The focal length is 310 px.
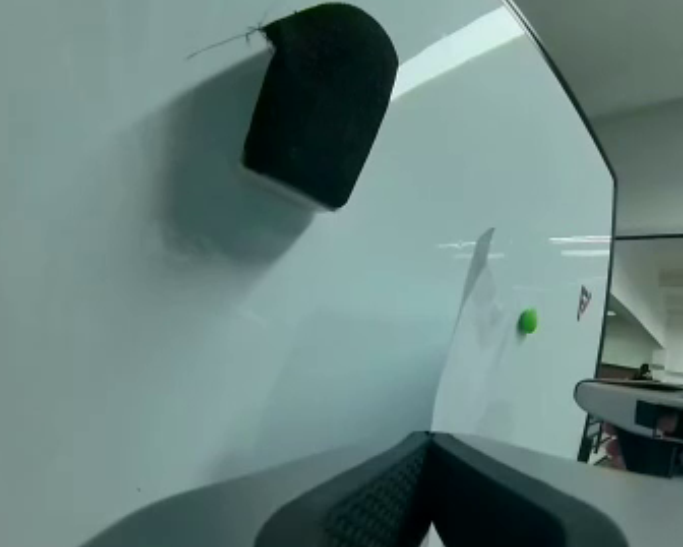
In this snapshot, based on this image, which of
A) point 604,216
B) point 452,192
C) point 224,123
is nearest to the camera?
point 224,123

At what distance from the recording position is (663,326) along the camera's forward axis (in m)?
1.661

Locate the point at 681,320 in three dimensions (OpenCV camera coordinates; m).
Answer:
(2.759, 0.383, 1.514)

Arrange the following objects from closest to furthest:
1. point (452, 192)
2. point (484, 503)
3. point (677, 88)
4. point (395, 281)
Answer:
point (484, 503), point (395, 281), point (452, 192), point (677, 88)

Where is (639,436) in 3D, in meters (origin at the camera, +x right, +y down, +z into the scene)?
(0.212, 0.125, 0.139)

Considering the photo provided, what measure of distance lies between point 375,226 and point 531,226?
0.210 m

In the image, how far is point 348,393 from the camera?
187 millimetres

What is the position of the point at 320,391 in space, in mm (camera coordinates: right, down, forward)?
(-15, 69, 179)

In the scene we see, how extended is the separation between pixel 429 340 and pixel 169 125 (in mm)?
208

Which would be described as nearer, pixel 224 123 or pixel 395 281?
pixel 224 123

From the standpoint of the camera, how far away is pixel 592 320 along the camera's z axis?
16.25 inches

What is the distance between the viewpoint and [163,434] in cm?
13.9

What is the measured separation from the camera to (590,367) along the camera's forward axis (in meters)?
0.420

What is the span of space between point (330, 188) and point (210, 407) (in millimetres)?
124

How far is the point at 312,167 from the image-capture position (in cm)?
13.7

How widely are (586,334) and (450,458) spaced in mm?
485

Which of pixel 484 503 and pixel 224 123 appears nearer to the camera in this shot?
pixel 484 503

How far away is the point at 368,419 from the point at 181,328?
0.126 metres

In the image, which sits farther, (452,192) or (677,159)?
(677,159)

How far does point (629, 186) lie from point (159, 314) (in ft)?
10.294

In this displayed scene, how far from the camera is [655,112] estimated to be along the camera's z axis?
161.7 centimetres

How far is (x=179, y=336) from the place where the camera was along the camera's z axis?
0.146 metres

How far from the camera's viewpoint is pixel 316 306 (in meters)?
0.178
